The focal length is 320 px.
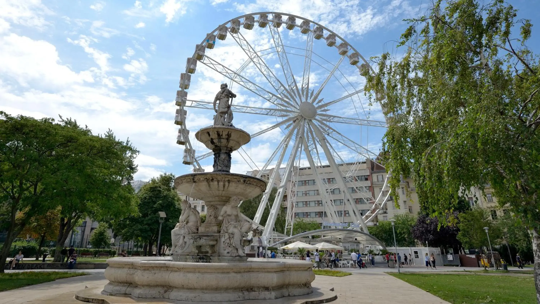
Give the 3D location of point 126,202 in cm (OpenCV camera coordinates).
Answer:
(-873, 308, 1952)

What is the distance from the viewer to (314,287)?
8.70 meters

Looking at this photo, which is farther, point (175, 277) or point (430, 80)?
point (430, 80)

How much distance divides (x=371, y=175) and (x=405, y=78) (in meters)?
54.3

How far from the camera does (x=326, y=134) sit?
84.5 ft

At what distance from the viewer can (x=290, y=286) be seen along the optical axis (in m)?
6.89

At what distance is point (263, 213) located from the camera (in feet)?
155

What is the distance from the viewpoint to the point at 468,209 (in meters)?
36.5

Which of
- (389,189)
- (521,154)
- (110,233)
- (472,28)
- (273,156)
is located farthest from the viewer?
(110,233)

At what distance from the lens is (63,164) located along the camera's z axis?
1535 cm

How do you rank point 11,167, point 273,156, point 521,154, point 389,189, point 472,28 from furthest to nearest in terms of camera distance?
point 389,189, point 273,156, point 11,167, point 472,28, point 521,154

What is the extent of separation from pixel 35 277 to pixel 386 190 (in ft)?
88.3

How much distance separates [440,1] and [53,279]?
50.6 ft

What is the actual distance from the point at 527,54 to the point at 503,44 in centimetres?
93

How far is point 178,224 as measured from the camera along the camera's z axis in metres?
8.65

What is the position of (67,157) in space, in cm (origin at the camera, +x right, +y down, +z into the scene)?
(-1023, 26, 1627)

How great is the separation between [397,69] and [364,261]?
2521 centimetres

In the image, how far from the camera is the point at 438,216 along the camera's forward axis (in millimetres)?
7605

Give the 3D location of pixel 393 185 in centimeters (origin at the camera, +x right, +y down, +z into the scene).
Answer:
(346, 94, 903)

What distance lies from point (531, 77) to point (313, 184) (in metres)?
57.6

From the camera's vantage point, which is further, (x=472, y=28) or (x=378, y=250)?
(x=378, y=250)

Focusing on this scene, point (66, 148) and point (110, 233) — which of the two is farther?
point (110, 233)

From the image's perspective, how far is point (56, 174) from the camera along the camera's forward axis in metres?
15.0
